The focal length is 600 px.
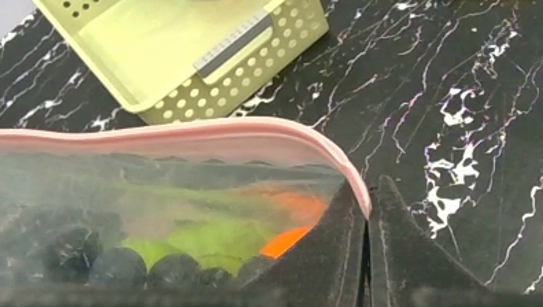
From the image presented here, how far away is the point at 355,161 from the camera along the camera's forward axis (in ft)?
1.670

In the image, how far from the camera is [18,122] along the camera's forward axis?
70.0 centimetres

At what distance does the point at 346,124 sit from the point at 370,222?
0.423 metres

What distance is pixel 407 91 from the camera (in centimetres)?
52.6

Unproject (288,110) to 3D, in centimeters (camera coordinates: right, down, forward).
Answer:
(1.8, -4.1, 56.7)

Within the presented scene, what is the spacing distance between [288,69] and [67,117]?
0.249 metres

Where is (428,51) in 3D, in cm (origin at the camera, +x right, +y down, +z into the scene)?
(14.8, -9.6, 54.1)

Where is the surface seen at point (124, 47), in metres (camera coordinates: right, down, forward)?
(-0.162, -0.121, 0.700)

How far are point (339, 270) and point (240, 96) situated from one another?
49.7 centimetres

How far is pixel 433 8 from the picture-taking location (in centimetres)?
56.7

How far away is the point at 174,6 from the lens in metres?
0.707

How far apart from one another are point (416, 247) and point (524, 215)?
368 millimetres

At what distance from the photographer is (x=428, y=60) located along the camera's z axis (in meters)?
0.535

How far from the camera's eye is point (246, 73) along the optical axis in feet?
1.847

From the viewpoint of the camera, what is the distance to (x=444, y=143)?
483mm

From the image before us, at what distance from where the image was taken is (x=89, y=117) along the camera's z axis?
0.663m
